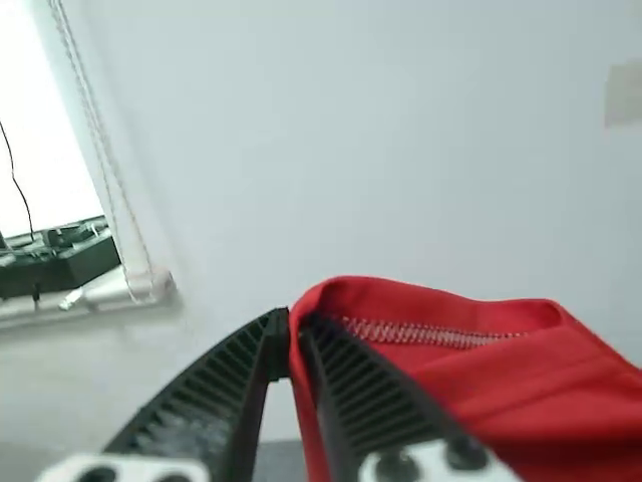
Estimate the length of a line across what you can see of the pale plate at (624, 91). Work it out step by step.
True size ≈ 6.1 cm
Edges: (622, 62), (622, 125)
Apparent size = 125 - 62 = 63 px
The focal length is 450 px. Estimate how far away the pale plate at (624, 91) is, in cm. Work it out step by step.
Distance from the camera = focal length · true size / apparent size = 450 · 6.1 / 63 = 43.6 cm
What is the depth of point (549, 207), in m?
0.503
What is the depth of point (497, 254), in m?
0.530
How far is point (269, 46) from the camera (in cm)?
50.3
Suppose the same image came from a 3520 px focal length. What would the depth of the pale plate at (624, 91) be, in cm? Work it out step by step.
Distance from the camera = focal length · true size / apparent size = 3520 · 6.1 / 63 = 340.8 cm
